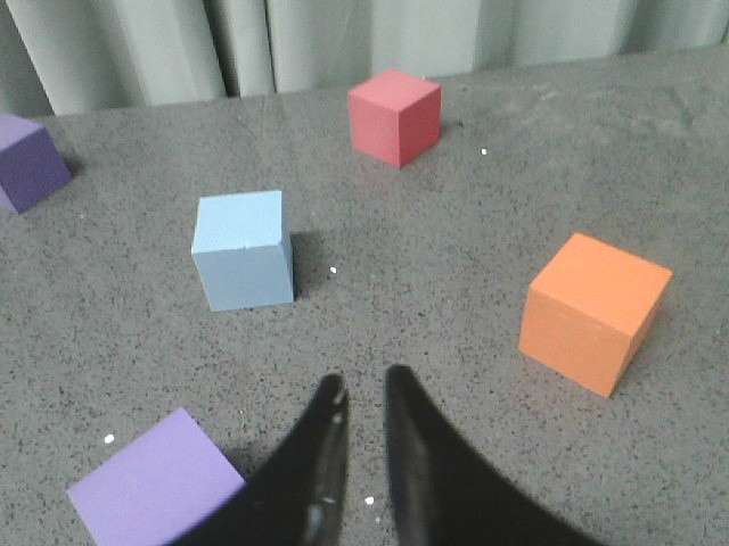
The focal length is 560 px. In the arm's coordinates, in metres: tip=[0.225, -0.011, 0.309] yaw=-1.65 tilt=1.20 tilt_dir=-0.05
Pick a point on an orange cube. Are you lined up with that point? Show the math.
Orange cube: at (594, 298)
Where the gripper would land if it went straight down: (375, 413)
Offset right in the picture ≈ 0.114 m
Offset up in the picture ≈ 0.154 m
Picture right, in the arm's axes = (cos(yaw), sin(yaw)) = (cos(-1.65), sin(-1.65)) = (-0.079, -0.997)
Picture up, in the arm's axes = (-sin(yaw), cos(yaw)) = (0.997, -0.079)
Move = offset right × picture right + offset up × picture up = 0.114 × (-0.079, -0.997) + 0.154 × (0.997, -0.079) = (0.145, -0.126) m
Target = tip + move = (0.225, -0.011) + (0.145, -0.126) = (0.370, -0.137) m
Length of the move = √(0.145² + (-0.126)²) = 0.192 m
Lined up (within 0.02 m)? 0.192 ≥ 0.02, so no
